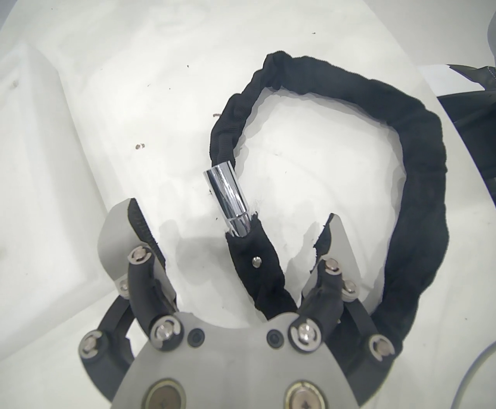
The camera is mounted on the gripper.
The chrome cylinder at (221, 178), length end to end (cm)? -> Roughly 4.7 centimetres.
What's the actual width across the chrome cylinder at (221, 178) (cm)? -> Roughly 1.7 centimetres.
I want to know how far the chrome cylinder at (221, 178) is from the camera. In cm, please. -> Roughly 11.2 centimetres.
